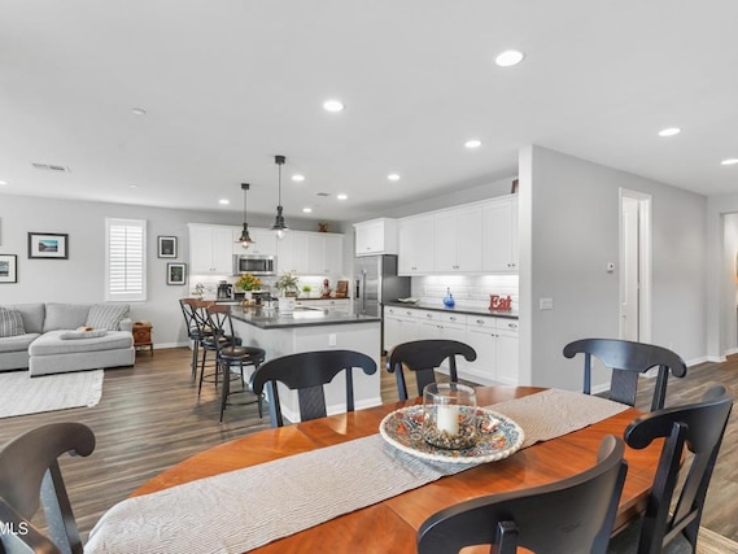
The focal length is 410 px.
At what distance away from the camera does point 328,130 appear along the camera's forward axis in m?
3.68

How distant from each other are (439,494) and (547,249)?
3.47 meters

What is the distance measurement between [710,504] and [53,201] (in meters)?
9.13

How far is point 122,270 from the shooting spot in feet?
25.1

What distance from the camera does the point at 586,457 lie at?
1331 mm

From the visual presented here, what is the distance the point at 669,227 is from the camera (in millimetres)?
5588

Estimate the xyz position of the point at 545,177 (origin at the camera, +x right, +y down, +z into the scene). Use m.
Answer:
(1.76, -0.99, 4.02)

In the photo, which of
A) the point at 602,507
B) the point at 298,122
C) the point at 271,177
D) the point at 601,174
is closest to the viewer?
the point at 602,507

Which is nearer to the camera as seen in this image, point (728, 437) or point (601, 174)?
point (728, 437)

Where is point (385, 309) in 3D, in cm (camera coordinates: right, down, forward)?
(30, 55, 695)

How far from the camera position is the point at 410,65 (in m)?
2.53

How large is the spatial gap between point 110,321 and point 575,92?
23.7 feet

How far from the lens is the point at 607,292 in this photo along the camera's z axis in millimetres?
4614

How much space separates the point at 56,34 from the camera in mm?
2303

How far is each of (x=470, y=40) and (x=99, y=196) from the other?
264 inches

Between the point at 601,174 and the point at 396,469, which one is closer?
the point at 396,469

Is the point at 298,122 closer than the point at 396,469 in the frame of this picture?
No

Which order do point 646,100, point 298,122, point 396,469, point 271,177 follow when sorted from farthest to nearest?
point 271,177 → point 298,122 → point 646,100 → point 396,469

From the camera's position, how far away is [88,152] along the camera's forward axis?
14.5 feet

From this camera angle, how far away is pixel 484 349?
16.6 ft

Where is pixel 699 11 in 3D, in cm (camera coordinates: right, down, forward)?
(161, -130, 193)

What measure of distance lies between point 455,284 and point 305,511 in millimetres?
5681

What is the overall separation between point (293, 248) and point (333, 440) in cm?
777
